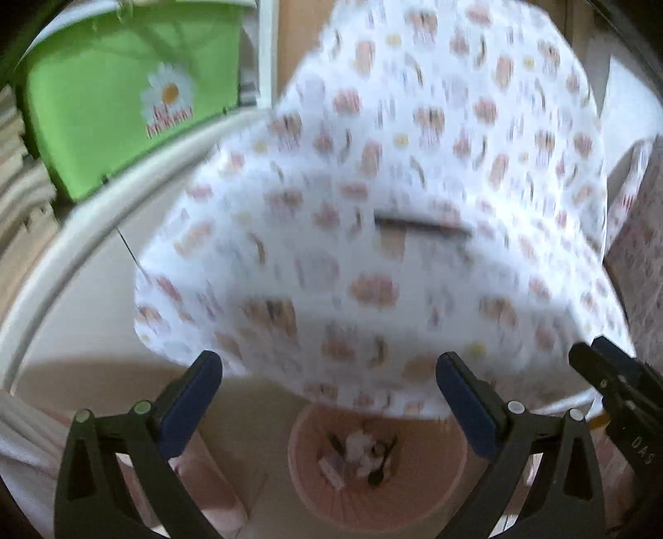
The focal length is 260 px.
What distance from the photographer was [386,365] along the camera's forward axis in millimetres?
163

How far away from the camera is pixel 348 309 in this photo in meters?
0.16

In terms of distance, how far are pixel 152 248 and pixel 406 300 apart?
8.43 inches

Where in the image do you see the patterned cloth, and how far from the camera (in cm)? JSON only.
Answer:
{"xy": [395, 187], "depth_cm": 27.0}

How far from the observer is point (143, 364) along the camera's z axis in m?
0.34

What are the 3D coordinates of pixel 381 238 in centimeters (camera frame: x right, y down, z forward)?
(4.3, -3.4, 20.8)

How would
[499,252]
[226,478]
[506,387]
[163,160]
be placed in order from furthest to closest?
1. [226,478]
2. [163,160]
3. [499,252]
4. [506,387]

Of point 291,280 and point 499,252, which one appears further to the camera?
point 499,252

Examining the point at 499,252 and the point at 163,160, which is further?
the point at 163,160

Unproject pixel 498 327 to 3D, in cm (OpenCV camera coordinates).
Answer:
(12.4, 3.5, 15.4)

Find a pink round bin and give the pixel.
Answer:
(373, 502)

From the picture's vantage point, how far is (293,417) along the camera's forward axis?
48.2 centimetres

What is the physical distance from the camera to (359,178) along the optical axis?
275 mm

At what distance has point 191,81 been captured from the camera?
27.5 centimetres

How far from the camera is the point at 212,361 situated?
0.09 m

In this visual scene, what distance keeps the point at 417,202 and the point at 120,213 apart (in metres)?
0.36

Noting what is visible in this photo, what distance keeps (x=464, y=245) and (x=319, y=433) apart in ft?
1.30

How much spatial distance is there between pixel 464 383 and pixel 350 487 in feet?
1.54

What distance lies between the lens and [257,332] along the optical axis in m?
0.18
